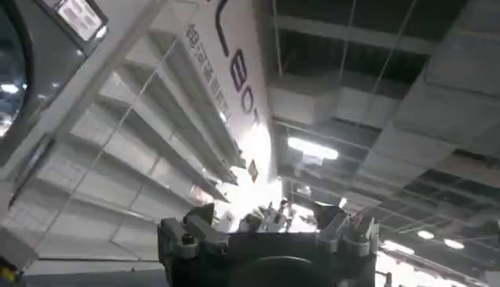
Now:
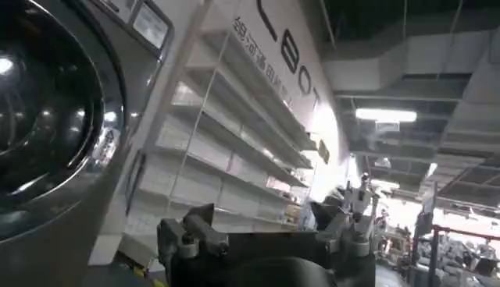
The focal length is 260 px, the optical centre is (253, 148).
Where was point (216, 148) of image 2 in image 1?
[140, 148]
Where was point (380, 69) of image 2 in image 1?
[315, 107]
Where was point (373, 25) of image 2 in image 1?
[316, 67]
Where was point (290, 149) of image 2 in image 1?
[219, 163]
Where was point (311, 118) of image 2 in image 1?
[246, 137]
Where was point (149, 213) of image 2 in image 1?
[43, 207]
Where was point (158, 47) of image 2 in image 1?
[85, 38]
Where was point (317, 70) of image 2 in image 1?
[261, 94]
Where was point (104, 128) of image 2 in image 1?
out of view
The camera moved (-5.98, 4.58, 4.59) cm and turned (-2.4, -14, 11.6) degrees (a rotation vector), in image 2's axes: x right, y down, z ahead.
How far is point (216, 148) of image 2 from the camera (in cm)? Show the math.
Match in image 1: (140, 148)
Lens distortion: small
Corrected for the turn = (140, 148) rotated by (2.4, 14, -11.6) degrees = (210, 152)
Shift in x = 210 - 216 = -6 px, too small to triangulate
Estimated depth ≈ 247.0 cm
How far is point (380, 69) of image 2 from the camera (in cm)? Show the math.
Match in image 1: (315, 107)
Lens distortion: small
Corrected for the turn = (315, 107) rotated by (2.4, 14, -11.6) degrees = (376, 72)
Shift in x = 376 - 380 = -4 px, too small to triangulate
Estimated depth ≈ 406.0 cm
